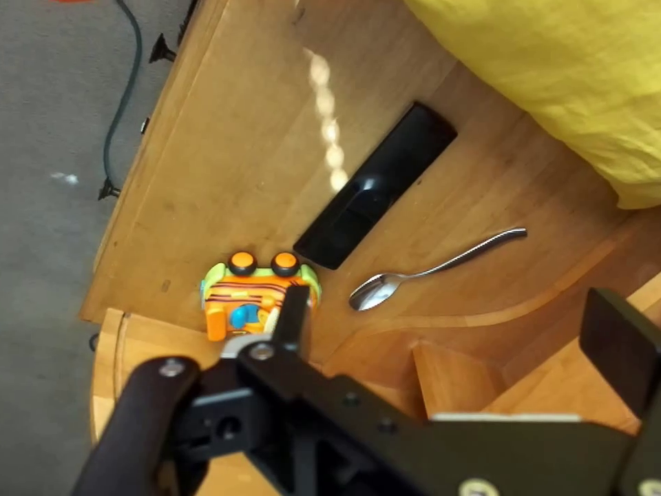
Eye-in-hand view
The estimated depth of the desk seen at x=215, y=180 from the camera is 46.4 cm.
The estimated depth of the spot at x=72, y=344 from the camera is 173.4 cm.
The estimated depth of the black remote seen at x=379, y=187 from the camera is 46.5 cm.
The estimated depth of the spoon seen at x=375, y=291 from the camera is 56.4 cm.
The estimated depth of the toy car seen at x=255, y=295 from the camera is 50.3 cm.
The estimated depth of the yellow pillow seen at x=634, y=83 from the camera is 32.8 cm.
